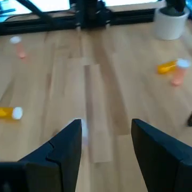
Do I correct left or right to get aligned with the pink bottle seen at 177,79?
right
Give the along-axis distance from the fingertip plane to the pink bottle seen at 177,79. (Unit: centimetres) Number only.
30.8
